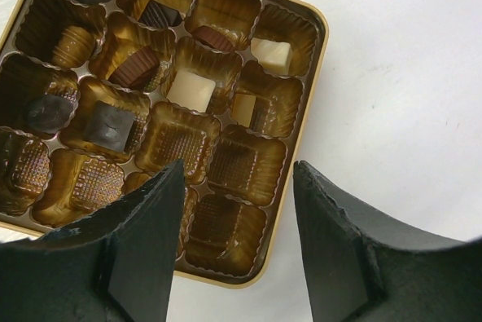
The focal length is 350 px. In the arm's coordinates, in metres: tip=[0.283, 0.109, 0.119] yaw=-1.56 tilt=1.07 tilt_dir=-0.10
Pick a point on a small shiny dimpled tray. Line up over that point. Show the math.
Small shiny dimpled tray: pixel (153, 68)
Going straight down, the gripper lands at: (212, 175)
Error right in the image: about -0.041 m
Error up in the image: about 0.068 m
Image right, in the arm's axes = (cos(yaw), sin(yaw)) = (cos(-1.56), sin(-1.56)) = (0.011, -1.000)
Image up, in the arm's axes = (-sin(yaw), cos(yaw)) = (1.000, 0.011)
Move = error right * image right + error up * image up = -0.041 * (0.011, -1.000) + 0.068 * (1.000, 0.011) = (0.068, 0.042) m
Target = tip + move = (0.283, 0.109) + (0.068, 0.042) = (0.351, 0.151) m
Distance to move = sqrt(0.068^2 + 0.042^2) = 0.080 m
Lined up to begin with (within 0.02 m)? 0.080 >= 0.02, so no
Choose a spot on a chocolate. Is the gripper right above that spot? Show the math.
Chocolate: pixel (206, 34)
Going straight down, the gripper lands at: (212, 175)
Error right in the image: about -0.008 m
Error up in the image: about 0.093 m
Image right, in the arm's axes = (cos(yaw), sin(yaw)) = (cos(-1.56), sin(-1.56)) = (0.011, -1.000)
Image up, in the arm's axes = (-sin(yaw), cos(yaw)) = (1.000, 0.011)
Move = error right * image right + error up * image up = -0.008 * (0.011, -1.000) + 0.093 * (1.000, 0.011) = (0.093, 0.009) m
Target = tip + move = (0.283, 0.109) + (0.093, 0.009) = (0.376, 0.118) m
Distance to move = sqrt(0.093^2 + 0.009^2) = 0.093 m
Lined up (within 0.02 m)? 0.093 >= 0.02, so no
